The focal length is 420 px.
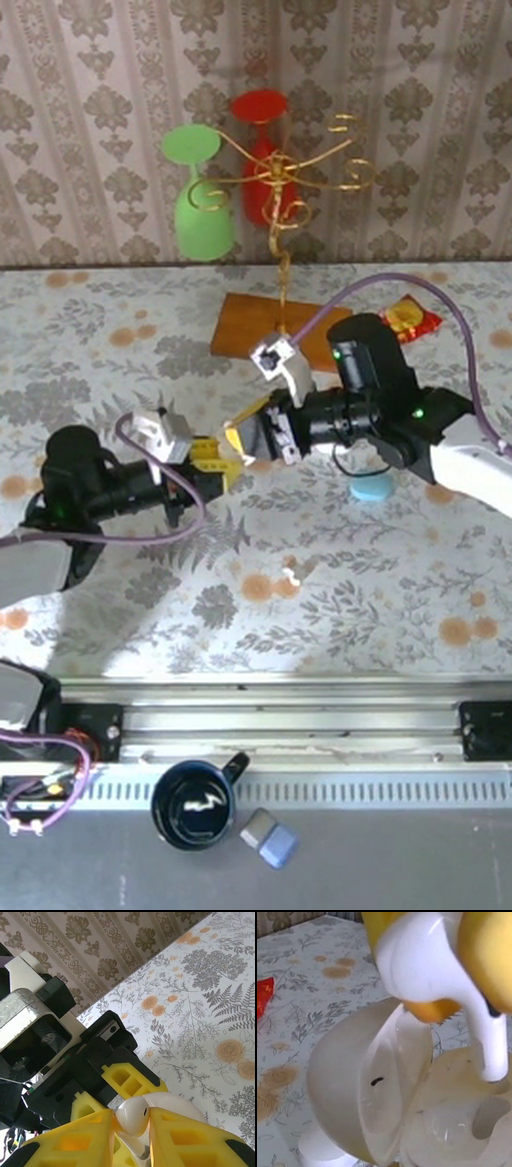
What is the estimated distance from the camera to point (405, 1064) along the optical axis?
86 mm

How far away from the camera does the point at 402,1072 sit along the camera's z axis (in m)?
0.084

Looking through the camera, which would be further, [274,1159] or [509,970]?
[274,1159]

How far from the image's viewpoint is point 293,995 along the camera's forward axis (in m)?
0.553

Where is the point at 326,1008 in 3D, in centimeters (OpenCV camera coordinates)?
(-6.7, -3.7, 52.7)

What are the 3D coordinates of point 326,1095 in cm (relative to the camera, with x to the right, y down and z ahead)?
(-0.9, 0.9, 6.7)

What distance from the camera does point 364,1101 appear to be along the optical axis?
0.217 feet

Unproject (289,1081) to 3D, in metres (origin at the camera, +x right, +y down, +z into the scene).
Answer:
(-0.085, 0.038, 0.409)

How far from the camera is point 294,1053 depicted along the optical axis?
17.58 inches

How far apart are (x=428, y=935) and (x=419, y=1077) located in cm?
4.1

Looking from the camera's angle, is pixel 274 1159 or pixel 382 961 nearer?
pixel 382 961

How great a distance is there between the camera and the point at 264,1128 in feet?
1.172

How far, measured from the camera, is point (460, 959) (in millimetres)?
55

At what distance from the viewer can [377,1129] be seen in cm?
7.0

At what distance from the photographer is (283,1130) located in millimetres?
355

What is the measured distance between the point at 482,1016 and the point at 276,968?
58.8cm

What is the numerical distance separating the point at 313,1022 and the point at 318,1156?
22.3 centimetres

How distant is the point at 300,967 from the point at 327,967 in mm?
37

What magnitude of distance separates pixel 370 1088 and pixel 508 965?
0.030m
